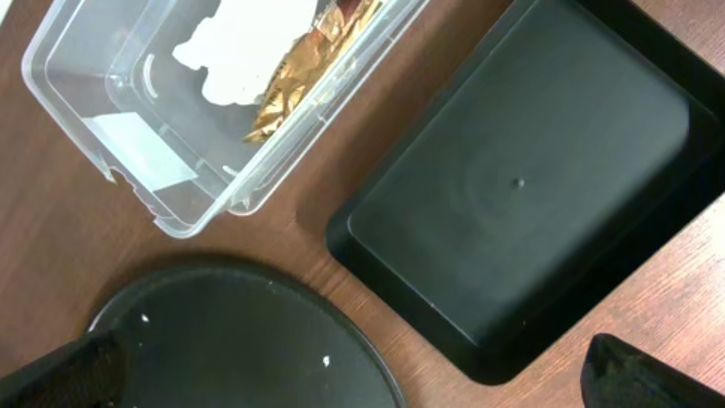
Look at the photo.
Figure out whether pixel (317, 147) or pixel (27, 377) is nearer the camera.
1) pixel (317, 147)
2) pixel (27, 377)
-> 2) pixel (27, 377)
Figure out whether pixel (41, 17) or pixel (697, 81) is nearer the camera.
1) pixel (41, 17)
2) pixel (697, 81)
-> 2) pixel (697, 81)
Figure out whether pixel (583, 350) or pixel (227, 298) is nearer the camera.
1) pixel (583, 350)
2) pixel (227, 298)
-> 1) pixel (583, 350)
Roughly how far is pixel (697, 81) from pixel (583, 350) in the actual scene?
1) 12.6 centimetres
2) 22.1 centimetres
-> 2) 22.1 centimetres
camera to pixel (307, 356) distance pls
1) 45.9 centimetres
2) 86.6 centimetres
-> 1) 45.9 centimetres
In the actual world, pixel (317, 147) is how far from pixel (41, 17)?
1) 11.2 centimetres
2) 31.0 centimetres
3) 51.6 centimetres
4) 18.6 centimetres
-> 2) 31.0 centimetres
